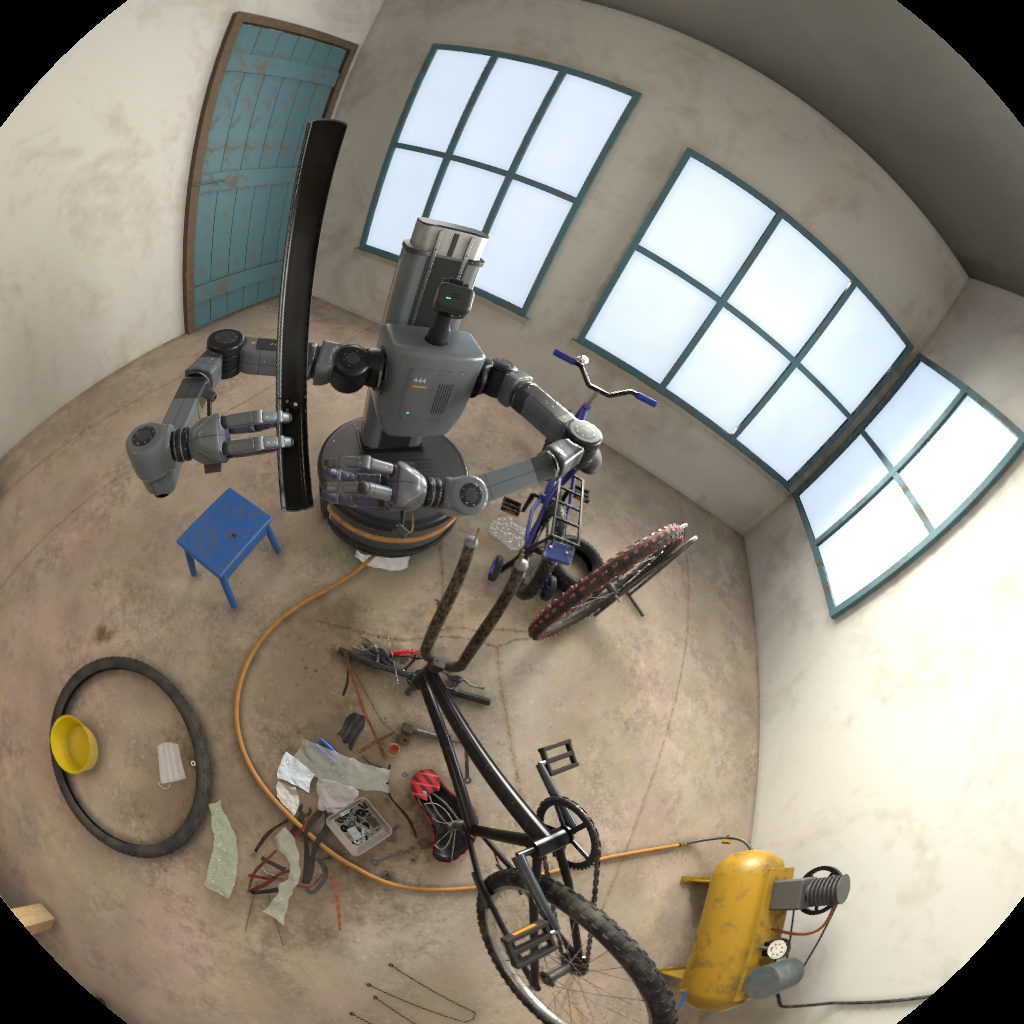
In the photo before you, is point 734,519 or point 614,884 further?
point 734,519

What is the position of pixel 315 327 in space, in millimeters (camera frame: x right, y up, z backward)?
(-1368, 1284, -2235)

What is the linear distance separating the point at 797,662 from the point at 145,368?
158.80 inches

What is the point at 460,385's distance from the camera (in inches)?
42.17

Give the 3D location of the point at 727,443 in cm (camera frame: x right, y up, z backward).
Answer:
(140.5, 44.7, -222.2)

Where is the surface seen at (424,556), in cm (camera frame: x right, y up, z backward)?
(-34.7, -17.7, -149.9)

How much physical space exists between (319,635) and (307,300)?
102.2 centimetres

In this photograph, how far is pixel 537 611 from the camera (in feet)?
5.053

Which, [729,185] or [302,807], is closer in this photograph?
[302,807]

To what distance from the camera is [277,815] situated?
28.11 inches

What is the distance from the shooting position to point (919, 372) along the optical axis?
1.272 m

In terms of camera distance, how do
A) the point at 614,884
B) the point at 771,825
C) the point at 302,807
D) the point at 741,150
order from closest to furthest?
the point at 302,807
the point at 614,884
the point at 771,825
the point at 741,150

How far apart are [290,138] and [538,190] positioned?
171.9 cm

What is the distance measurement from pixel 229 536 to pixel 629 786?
1652 millimetres

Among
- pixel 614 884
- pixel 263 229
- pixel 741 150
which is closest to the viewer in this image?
pixel 614 884

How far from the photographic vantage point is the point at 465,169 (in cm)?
165.8

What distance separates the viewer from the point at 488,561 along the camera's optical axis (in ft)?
5.270

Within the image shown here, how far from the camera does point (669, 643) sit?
1.693 meters

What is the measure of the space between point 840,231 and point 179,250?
3785mm

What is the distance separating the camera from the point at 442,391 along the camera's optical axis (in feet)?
3.456

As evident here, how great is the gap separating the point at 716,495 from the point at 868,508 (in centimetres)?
115.8

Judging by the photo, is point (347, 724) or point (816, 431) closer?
point (347, 724)

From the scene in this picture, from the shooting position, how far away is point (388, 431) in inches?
43.41
